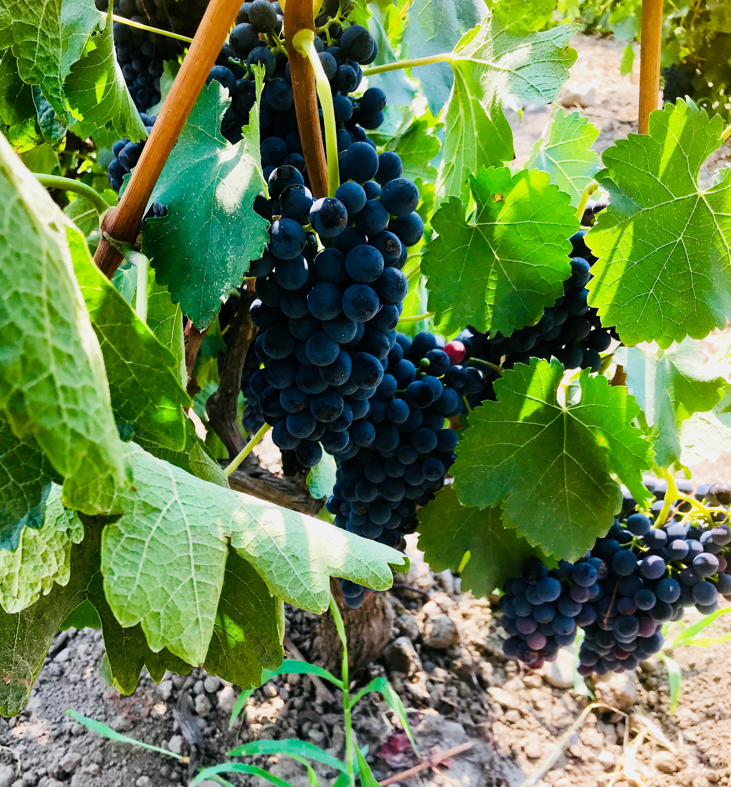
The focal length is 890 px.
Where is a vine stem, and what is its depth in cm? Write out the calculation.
Location: (325, 102)
Endpoints: (306, 30), (334, 195)
Size in pixels = √((334 − 306)² + (195 − 30)²) = 167 px
Physical size ≈ 7.3 cm
Depth = focal length × physical size / size in pixels = 890 × 7.3 / 167 = 38.9 cm
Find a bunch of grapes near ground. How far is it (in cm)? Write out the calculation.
Location: (401, 444)
Endpoints: (345, 597), (441, 340)
Size in pixels = √((441 − 345)² + (597 − 340)²) = 274 px
Physical size ≈ 16.6 cm
Depth = focal length × physical size / size in pixels = 890 × 16.6 / 274 = 53.9 cm
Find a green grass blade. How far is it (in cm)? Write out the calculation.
Location: (289, 749)
Endpoints: (231, 749), (345, 763)
Size in pixels = √((345 − 231)² + (763 − 749)²) = 115 px
Physical size ≈ 7.9 cm
Depth = focal length × physical size / size in pixels = 890 × 7.9 / 115 = 61.1 cm
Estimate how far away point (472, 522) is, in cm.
56.8
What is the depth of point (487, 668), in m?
0.819
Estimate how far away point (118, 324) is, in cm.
31.1
